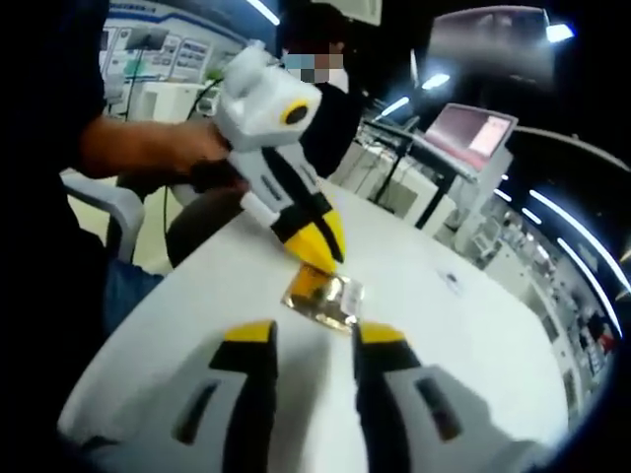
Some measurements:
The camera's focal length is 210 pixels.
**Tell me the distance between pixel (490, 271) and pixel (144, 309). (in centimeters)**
around 316.5 cm

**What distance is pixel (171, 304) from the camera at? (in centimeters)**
around 10.3 cm

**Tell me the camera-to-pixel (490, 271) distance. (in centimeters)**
around 200.2 cm

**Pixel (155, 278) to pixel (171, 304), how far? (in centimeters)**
around 28.8 cm

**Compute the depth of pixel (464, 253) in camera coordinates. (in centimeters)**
around 282.3 cm

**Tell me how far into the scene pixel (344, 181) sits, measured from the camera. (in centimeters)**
around 175.3 cm

